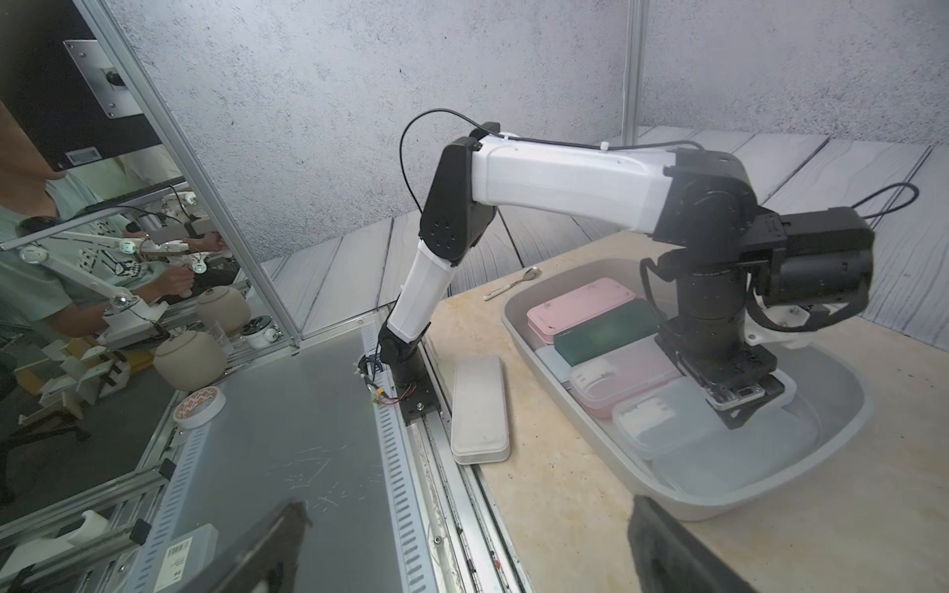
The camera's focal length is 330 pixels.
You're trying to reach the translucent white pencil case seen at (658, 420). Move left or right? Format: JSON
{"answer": "right"}
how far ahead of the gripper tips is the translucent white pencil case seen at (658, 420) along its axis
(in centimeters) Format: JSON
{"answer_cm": 27.7}
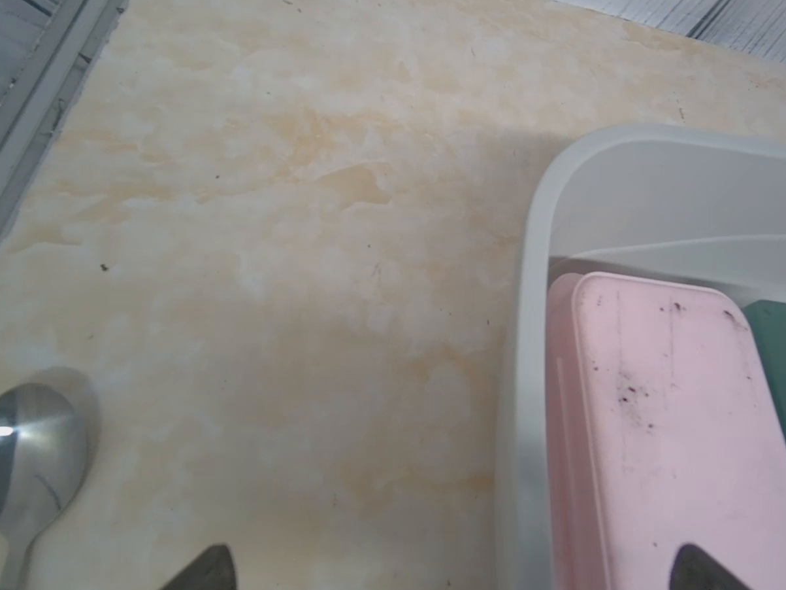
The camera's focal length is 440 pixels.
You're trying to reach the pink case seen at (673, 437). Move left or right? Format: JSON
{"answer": "right"}
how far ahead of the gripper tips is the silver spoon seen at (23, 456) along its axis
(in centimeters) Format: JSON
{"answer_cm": 5.1}
